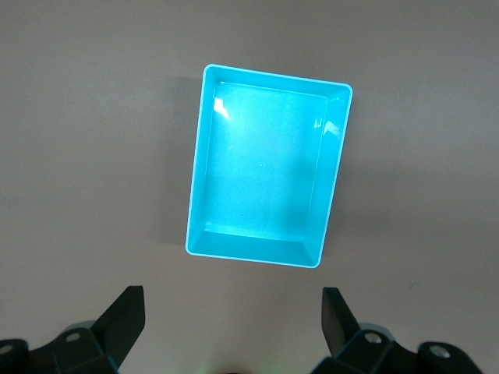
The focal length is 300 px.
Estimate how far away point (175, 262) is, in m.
0.64
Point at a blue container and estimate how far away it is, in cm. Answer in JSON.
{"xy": [265, 179], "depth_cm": 61.3}
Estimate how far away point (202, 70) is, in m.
0.57
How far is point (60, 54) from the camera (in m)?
0.55
